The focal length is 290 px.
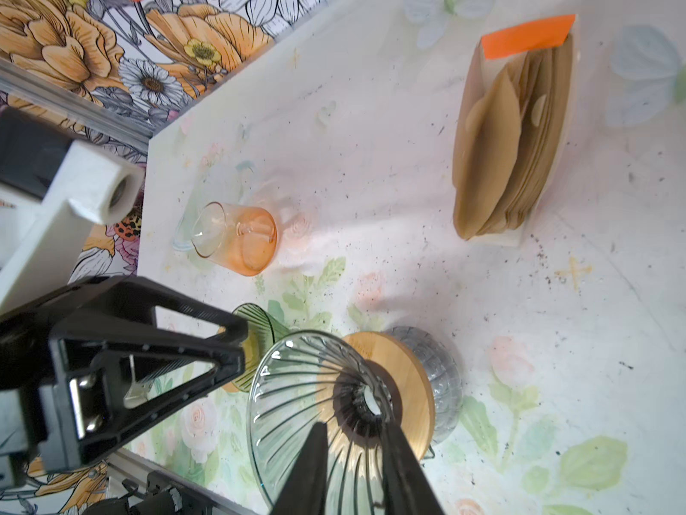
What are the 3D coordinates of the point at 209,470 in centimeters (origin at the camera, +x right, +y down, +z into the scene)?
(-21.8, 32.9, 46.7)

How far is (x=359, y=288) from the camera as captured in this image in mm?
359

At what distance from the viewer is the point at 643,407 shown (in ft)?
0.658

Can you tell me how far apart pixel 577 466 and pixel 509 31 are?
0.306 meters

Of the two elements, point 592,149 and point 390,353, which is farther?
point 592,149

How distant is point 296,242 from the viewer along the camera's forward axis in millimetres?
433

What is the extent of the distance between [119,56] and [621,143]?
83.0cm

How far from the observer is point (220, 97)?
2.041 feet

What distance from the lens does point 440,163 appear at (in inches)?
12.71

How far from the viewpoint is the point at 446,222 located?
0.308 meters

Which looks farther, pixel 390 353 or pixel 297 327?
pixel 297 327

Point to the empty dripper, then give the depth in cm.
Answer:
(302, 392), 20.1 cm

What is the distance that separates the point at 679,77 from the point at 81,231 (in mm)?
422

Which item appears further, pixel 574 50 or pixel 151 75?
pixel 151 75

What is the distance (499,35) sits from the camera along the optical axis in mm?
193

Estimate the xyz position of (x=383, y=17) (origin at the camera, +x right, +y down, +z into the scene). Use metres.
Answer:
(0.056, -0.302, 0.404)

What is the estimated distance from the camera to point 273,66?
1.738 ft

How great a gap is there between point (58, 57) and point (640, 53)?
3.042 ft
